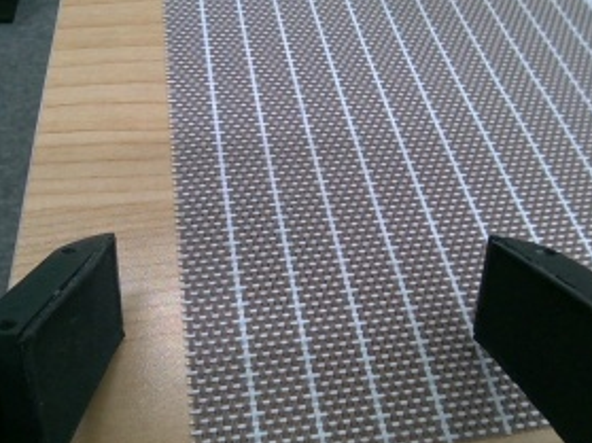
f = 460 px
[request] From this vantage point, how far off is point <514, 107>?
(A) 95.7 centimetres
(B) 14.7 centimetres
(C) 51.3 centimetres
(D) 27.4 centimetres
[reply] (B)
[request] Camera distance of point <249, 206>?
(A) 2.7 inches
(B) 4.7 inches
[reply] (B)
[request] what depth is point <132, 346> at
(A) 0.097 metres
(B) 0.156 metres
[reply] (A)
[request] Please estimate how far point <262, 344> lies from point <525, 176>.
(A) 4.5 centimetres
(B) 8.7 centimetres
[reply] (B)
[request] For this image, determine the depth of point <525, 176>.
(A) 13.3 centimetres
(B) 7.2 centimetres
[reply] (A)
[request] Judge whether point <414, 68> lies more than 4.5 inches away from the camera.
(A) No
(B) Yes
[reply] (B)
